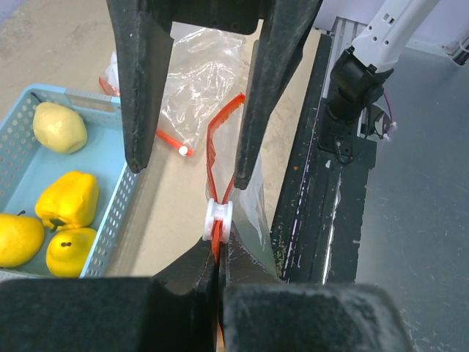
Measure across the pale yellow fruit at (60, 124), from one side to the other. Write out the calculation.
Real size ≈ 7.5 cm
Edges: (53, 151), (66, 107)
Apparent size = sqrt((66 - 53)^2 + (151 - 107)^2) = 46 px
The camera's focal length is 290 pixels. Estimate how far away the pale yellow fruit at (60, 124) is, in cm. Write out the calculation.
Depth = focal length * real size / apparent size = 290 * 7.5 / 46 = 47.3 cm
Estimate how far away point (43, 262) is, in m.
0.418
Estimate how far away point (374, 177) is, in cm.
52.3
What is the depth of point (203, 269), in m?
0.084
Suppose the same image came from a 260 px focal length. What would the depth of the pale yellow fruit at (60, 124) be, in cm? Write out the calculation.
Depth = focal length * real size / apparent size = 260 * 7.5 / 46 = 42.4 cm
